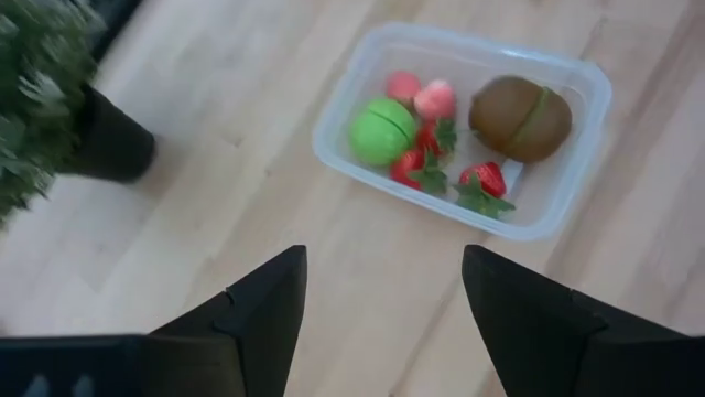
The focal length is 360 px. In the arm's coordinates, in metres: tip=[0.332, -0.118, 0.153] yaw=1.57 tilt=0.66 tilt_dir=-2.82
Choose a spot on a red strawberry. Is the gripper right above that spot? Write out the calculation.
Red strawberry: pixel (414, 171)
Spot straight below the gripper: (423, 286)
Error right in the picture ≈ 0.000 m
Error up in the picture ≈ 0.079 m
Picture right, in the arm's axes = (cos(yaw), sin(yaw)) = (cos(1.57), sin(1.57)) = (0.001, 1.000)
Picture up, in the arm's axes = (-sin(yaw), cos(yaw)) = (-1.000, 0.001)
Move = error right * picture right + error up * picture up = 0.000 * (0.001, 1.000) + 0.079 * (-1.000, 0.001) = (-0.079, 0.000) m
Target = tip + move = (0.332, -0.118) + (-0.079, 0.000) = (0.253, -0.118) m
Distance to move = sqrt((-0.079)^2 + 0.000^2) = 0.079 m
Lined up (within 0.02 m)? 0.079 >= 0.02, so no
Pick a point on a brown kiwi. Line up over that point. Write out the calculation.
Brown kiwi: pixel (520, 111)
Spot straight below the gripper: (423, 286)
Error right in the picture ≈ 0.070 m
Error up in the picture ≈ 0.105 m
Picture right, in the arm's axes = (cos(yaw), sin(yaw)) = (cos(1.57), sin(1.57)) = (0.001, 1.000)
Picture up, in the arm's axes = (-sin(yaw), cos(yaw)) = (-1.000, 0.001)
Move = error right * picture right + error up * picture up = 0.070 * (0.001, 1.000) + 0.105 * (-1.000, 0.001) = (-0.105, 0.070) m
Target = tip + move = (0.332, -0.118) + (-0.105, 0.070) = (0.227, -0.048) m
Distance to move = sqrt((-0.105)^2 + 0.070^2) = 0.126 m
Lined up to begin with (within 0.02 m)? 0.126 >= 0.02, so no
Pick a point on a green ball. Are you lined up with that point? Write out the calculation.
Green ball: pixel (382, 128)
Spot straight below the gripper: (423, 286)
Error right in the picture ≈ -0.021 m
Error up in the picture ≈ 0.110 m
Picture right, in the arm's axes = (cos(yaw), sin(yaw)) = (cos(1.57), sin(1.57)) = (0.001, 1.000)
Picture up, in the arm's axes = (-sin(yaw), cos(yaw)) = (-1.000, 0.001)
Move = error right * picture right + error up * picture up = -0.021 * (0.001, 1.000) + 0.110 * (-1.000, 0.001) = (-0.110, -0.021) m
Target = tip + move = (0.332, -0.118) + (-0.110, -0.021) = (0.222, -0.139) m
Distance to move = sqrt((-0.110)^2 + (-0.021)^2) = 0.112 m
Lined up (within 0.02 m)? 0.112 >= 0.02, so no
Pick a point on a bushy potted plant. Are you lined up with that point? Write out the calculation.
Bushy potted plant: pixel (69, 133)
Spot straight below the gripper: (423, 286)
Error right in the picture ≈ -0.258 m
Error up in the picture ≈ 0.115 m
Picture right, in the arm's axes = (cos(yaw), sin(yaw)) = (cos(1.57), sin(1.57)) = (0.001, 1.000)
Picture up, in the arm's axes = (-sin(yaw), cos(yaw)) = (-1.000, 0.001)
Move = error right * picture right + error up * picture up = -0.258 * (0.001, 1.000) + 0.115 * (-1.000, 0.001) = (-0.115, -0.258) m
Target = tip + move = (0.332, -0.118) + (-0.115, -0.258) = (0.217, -0.376) m
Distance to move = sqrt((-0.115)^2 + (-0.258)^2) = 0.282 m
Lined up (within 0.02 m)? 0.282 >= 0.02, so no
